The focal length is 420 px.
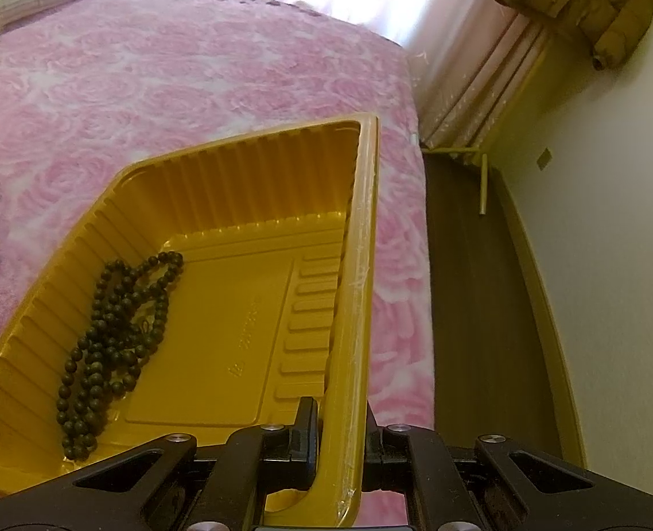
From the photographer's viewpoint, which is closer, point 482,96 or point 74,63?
point 74,63

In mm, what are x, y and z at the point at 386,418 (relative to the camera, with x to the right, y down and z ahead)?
(44, 111, 297)

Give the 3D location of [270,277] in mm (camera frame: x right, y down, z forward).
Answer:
(-34, 7, 256)

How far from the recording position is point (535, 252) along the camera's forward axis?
1.644 meters

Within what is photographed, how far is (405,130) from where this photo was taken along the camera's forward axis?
708 millimetres

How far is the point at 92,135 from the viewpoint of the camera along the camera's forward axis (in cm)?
42.6

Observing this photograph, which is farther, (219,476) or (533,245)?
(533,245)

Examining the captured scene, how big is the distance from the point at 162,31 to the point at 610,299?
1423 millimetres

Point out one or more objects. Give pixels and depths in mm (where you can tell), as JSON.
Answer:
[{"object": "dark bead necklace", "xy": [116, 334]}, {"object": "dark floor", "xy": [478, 311], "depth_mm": 1424}, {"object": "yellow plastic tray", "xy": [360, 265], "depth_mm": 154}, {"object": "pink floral bedspread", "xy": [162, 64], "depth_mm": 627}]

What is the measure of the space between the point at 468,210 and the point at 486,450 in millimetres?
1905

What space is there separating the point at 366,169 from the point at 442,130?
1923 mm

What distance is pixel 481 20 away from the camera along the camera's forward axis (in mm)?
1590

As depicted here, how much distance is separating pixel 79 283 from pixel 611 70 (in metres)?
1.939

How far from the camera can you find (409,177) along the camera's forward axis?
0.572 metres

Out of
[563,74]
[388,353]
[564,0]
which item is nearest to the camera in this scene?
[388,353]

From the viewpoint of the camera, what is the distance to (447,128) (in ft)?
6.354

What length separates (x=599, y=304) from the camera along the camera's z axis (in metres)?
1.188

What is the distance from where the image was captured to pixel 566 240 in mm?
1463
